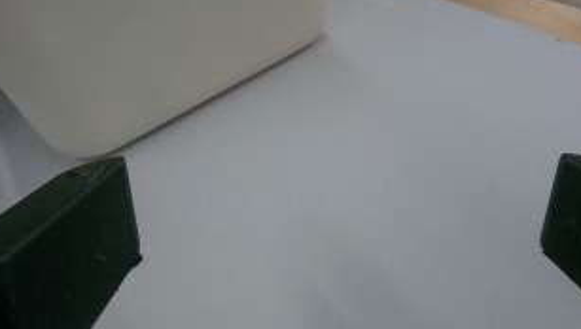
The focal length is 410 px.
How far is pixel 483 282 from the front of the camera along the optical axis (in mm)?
191

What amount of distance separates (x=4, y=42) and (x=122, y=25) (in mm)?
58

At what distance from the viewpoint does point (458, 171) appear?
0.243 metres

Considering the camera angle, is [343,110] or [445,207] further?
[343,110]

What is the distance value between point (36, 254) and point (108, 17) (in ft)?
0.689

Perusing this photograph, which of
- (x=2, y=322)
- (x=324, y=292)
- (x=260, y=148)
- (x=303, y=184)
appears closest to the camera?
(x=2, y=322)

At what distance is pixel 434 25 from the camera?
14.37 inches

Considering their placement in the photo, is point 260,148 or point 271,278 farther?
point 260,148

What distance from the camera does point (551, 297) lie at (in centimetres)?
18.1

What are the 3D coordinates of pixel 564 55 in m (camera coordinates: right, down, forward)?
(0.212, -0.084, 0.309)

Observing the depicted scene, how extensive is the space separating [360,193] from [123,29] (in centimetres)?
16.9

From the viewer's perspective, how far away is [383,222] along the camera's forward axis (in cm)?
22.5

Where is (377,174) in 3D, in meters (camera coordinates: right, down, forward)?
(0.054, 0.006, 0.250)

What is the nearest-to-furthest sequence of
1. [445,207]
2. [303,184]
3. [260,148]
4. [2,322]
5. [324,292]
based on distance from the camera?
1. [2,322]
2. [324,292]
3. [445,207]
4. [303,184]
5. [260,148]

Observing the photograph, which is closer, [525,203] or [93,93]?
[525,203]

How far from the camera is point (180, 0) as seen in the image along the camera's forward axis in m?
0.259

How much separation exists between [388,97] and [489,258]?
143mm

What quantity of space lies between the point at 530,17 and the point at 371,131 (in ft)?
0.775

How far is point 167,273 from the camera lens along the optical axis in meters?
0.222

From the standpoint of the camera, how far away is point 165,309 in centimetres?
20.7

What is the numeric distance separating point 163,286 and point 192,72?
15.1cm

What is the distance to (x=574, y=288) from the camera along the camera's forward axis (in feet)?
0.600

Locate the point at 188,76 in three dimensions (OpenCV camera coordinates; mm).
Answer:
(-71, -62, 294)
